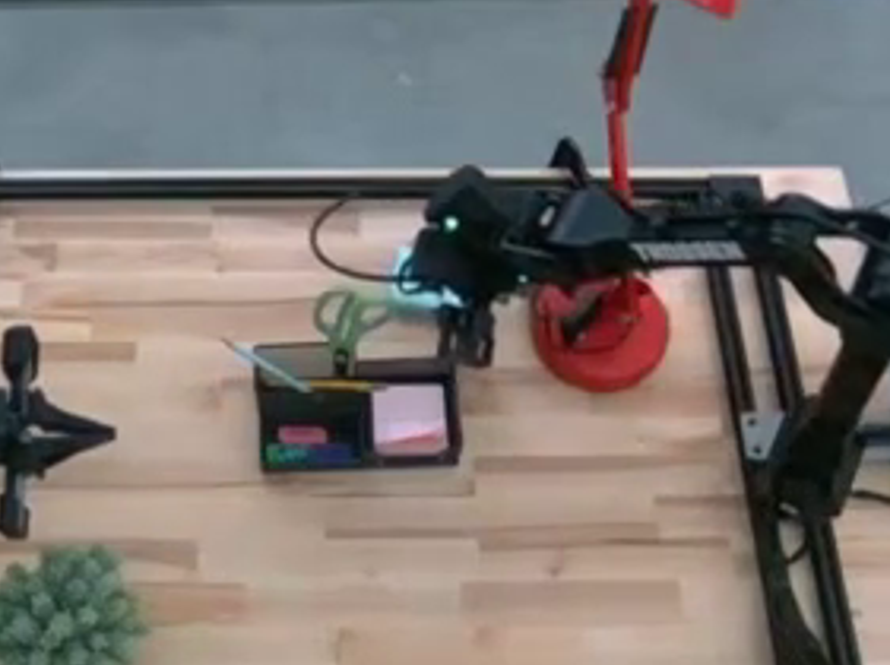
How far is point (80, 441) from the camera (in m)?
0.903
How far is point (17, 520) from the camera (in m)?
0.853
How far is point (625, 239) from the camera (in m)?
0.805
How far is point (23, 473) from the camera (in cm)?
88.7
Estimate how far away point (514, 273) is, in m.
0.919
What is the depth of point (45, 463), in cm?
91.8
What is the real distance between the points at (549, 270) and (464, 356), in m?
0.167
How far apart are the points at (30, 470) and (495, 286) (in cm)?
45.7
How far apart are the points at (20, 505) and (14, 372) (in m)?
0.123
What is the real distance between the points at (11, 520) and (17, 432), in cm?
8.0
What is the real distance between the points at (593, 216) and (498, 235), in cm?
8.9
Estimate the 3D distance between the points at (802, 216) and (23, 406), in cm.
65.5
